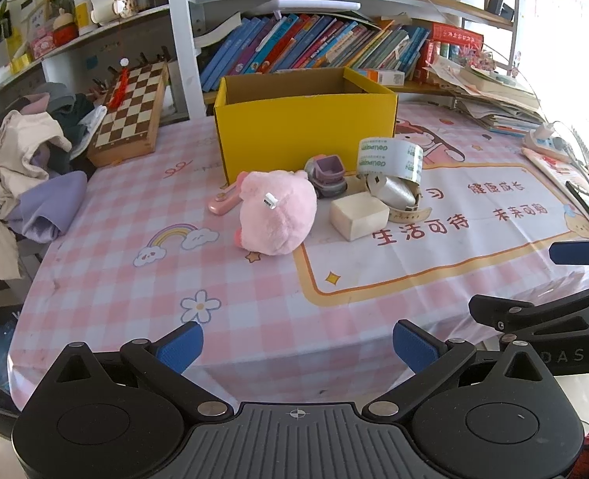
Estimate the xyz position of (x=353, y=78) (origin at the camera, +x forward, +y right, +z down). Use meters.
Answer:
(0.459, 0.104, -0.290)

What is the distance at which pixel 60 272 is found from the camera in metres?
0.292

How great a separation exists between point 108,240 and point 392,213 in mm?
358

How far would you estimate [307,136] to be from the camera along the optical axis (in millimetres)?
362

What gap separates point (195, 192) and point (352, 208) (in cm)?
22.2

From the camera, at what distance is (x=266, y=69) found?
656mm

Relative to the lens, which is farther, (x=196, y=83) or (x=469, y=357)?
(x=196, y=83)

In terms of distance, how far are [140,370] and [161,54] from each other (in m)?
0.947

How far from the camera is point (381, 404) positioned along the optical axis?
5.9cm

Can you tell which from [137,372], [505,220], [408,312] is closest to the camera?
[137,372]

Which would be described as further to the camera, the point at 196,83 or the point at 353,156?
the point at 196,83

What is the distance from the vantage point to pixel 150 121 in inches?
19.27

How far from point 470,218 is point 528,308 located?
0.261 meters

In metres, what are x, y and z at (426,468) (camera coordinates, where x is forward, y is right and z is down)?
(0.037, 0.024, 0.042)

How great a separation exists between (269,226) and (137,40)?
887mm

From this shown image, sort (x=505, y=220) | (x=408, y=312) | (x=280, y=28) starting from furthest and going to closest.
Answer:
(x=280, y=28) > (x=505, y=220) > (x=408, y=312)

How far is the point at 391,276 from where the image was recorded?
10.68 inches

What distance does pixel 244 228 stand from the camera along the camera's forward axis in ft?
0.905

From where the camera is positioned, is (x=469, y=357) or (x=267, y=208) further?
(x=267, y=208)

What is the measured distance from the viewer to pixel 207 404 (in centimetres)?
6.0

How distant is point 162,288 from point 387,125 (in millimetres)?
347

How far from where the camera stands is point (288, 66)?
66.2 centimetres

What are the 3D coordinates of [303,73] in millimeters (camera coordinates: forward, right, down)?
(486, 15, -312)
